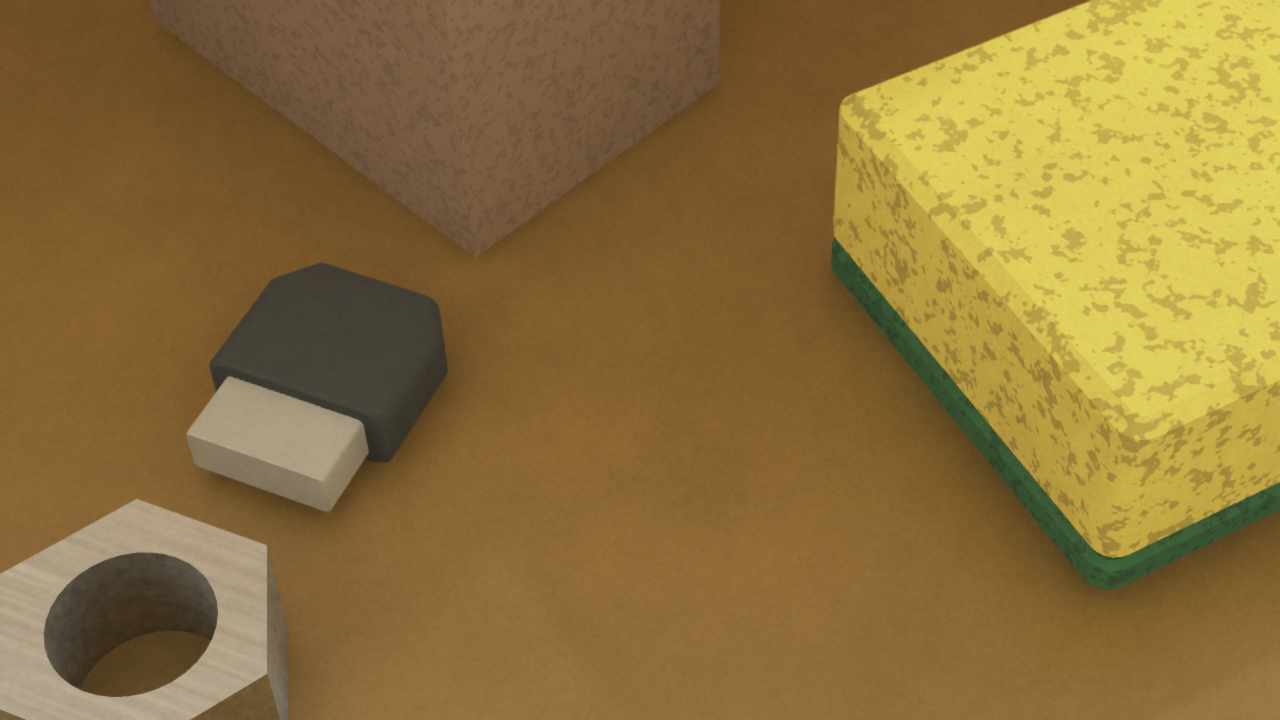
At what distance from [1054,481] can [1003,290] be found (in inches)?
1.01

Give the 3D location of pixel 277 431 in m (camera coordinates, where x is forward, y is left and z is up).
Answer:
(0.289, 0.048, -0.009)

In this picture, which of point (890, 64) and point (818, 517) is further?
point (890, 64)

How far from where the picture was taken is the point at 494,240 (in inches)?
12.64

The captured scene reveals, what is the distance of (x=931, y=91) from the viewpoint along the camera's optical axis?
29.3 cm

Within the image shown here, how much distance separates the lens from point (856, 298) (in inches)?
12.28

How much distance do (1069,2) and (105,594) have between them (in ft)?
0.593

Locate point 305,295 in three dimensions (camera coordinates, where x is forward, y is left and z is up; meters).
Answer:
(0.302, 0.046, 0.009)

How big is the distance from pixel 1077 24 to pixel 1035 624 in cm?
8.3

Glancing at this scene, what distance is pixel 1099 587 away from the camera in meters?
0.279

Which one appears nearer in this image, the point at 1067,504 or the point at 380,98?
the point at 1067,504

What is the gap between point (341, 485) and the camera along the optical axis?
289 mm

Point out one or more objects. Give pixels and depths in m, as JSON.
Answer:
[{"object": "nut", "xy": [137, 597], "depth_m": 0.274}]

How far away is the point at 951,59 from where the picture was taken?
297mm

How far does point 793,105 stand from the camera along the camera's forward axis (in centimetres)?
34.0

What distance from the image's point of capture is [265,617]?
260 millimetres

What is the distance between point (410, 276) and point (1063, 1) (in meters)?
0.117

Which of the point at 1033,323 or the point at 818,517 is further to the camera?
the point at 818,517
